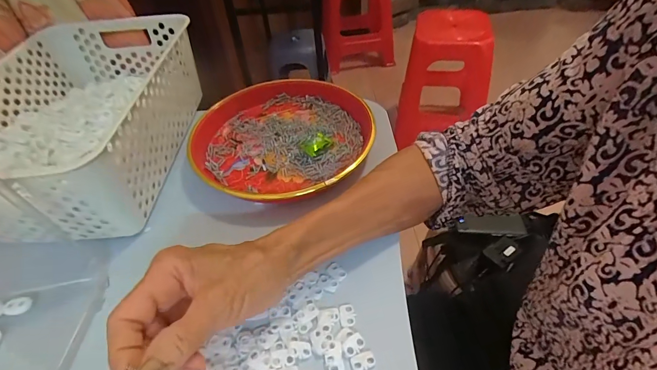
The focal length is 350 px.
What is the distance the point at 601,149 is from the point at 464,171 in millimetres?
113

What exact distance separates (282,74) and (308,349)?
1.924 metres

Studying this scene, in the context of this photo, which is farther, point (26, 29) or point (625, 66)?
point (26, 29)

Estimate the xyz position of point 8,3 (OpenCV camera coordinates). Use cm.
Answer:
(-41.7, -23.7, 46.2)

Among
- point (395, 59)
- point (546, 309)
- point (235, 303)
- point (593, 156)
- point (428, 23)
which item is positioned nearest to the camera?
point (235, 303)

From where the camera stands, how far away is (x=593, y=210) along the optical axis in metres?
0.271

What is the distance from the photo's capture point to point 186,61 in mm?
502

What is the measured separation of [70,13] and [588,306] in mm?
676

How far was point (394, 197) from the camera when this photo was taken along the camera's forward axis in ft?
1.055

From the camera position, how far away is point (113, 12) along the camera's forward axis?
51.0 cm

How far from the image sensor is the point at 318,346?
0.272 metres

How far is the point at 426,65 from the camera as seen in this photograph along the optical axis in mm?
1299

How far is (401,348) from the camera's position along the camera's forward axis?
0.881ft

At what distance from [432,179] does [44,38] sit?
0.544 metres

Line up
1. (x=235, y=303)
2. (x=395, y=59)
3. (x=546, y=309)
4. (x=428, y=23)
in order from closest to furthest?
1. (x=235, y=303)
2. (x=546, y=309)
3. (x=428, y=23)
4. (x=395, y=59)

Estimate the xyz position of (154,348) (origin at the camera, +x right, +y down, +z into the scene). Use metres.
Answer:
(-0.097, 0.091, 0.197)

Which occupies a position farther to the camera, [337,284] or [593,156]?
[337,284]

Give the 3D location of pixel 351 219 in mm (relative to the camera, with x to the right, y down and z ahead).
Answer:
(20, 29, 299)

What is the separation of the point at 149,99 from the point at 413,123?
131.5 centimetres

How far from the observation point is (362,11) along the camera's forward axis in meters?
2.241

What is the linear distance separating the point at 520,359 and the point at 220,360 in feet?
0.910

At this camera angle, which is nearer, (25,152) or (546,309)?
(546,309)

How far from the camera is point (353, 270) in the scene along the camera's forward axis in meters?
0.320
